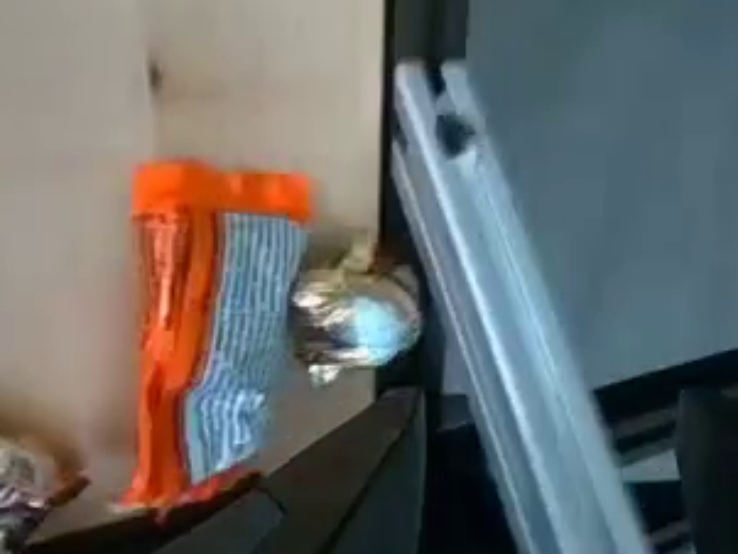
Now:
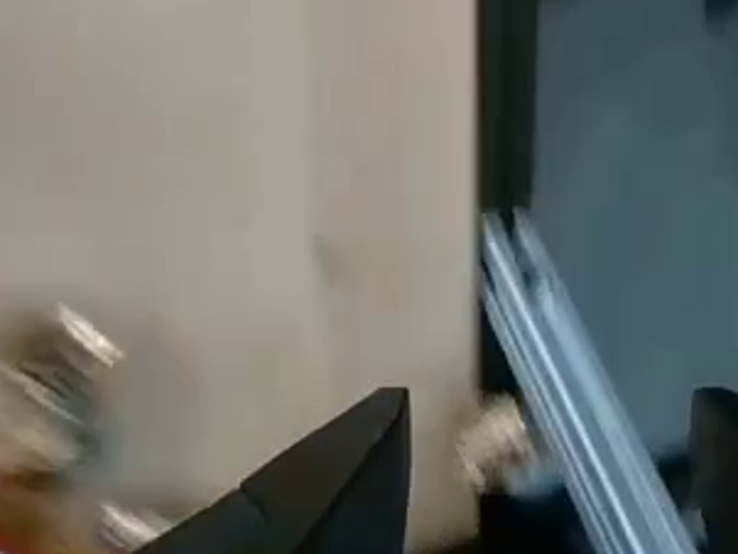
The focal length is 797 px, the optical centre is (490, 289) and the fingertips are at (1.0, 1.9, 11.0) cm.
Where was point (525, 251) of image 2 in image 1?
[451, 109]
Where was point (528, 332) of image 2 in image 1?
[438, 206]
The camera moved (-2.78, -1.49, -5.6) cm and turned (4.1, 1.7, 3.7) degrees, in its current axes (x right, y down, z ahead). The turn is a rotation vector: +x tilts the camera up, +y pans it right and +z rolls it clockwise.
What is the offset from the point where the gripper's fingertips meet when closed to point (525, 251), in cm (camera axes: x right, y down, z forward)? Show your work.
Match in image 1: (451, 109)
Lens distortion: small
With the camera's turn undone = (451, 109) rotated by (-4.1, -1.7, -3.7) degrees = (418, 171)
Shift in x = 418 − 525 = -107 px
Pixels from centre = 418 − 490 = -72 px
Depth = (focal length × move right − pixels from centre × move ahead) / shift = (797 × (-2.78) − (-72) × (-5.6)) / (-107) = (-2215.66 − 403.2) / (-107) = -2618.86 / (-107) = 24.5 cm
Right of the camera = (x − centre x) × depth / focal length = (525 − 490) × 24.5 / 797 = 1.1 cm
Down from the camera = (y − centre y) × depth / focal length = (251 − 289) × 24.5 / 797 = -1.2 cm
From the fingertips = (right, down, depth) − fingertips = (1.1, -1.2, 24.5) − (1.0, 1.9, 11.0) = (0.1, -3.1, 13.5) cm
Would the fingertips close on that exact spot? no
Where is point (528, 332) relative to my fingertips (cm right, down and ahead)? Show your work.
Match in image 1: (438, 206)
Lens distortion: small
With the camera's turn undone = (438, 206) rotated by (-4.1, -1.7, -3.7) degrees = (411, 267)
Shift in x = 411 − 528 = -117 px
Pixels from centre = 411 − 490 = -79 px
Depth = (focal length × move right − pixels from centre × move ahead) / shift = (797 × (-2.78) − (-79) × (-5.6)) / (-117) = (-2215.66 − 442.4) / (-117) = -2658.06 / (-117) = 22.7 cm
Right of the camera = (x − centre x) × depth / focal length = (528 − 490) × 22.7 / 797 = 1.1 cm
Down from the camera = (y − centre y) × depth / focal length = (332 − 289) × 22.7 / 797 = 1.2 cm
From the fingertips = (right, down, depth) − fingertips = (1.1, 1.2, 22.7) − (1.0, 1.9, 11.0) = (0.1, -0.7, 11.7) cm
Would the fingertips close on that exact spot? no
